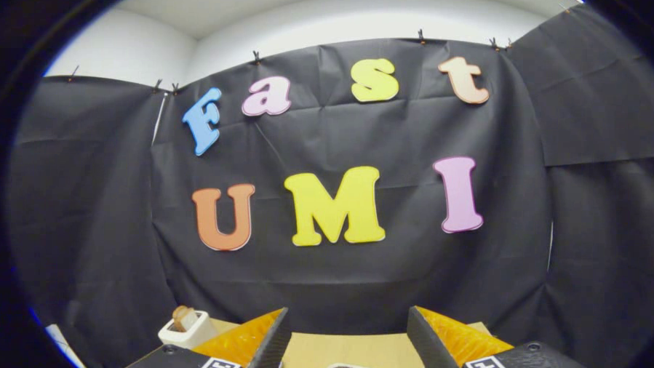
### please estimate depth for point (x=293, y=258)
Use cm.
Its depth is about 81.2 cm.

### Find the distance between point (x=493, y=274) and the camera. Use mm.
Roughly 683 mm from the viewpoint.

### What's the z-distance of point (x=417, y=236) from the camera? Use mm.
About 758 mm from the camera.

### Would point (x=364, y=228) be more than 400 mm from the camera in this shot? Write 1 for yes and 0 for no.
1

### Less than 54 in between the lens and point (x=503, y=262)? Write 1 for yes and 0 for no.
1

